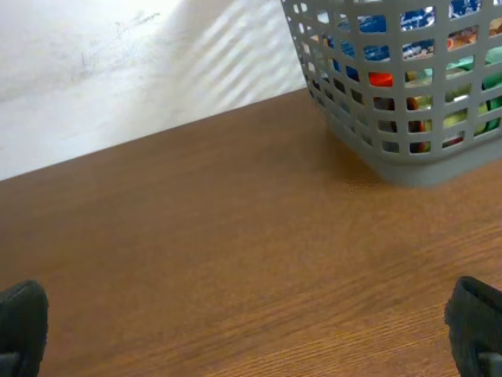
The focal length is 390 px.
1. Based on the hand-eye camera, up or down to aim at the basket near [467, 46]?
up
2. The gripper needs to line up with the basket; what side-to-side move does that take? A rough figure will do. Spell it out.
right fifteen centimetres
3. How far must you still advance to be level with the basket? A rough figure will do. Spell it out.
twenty-one centimetres
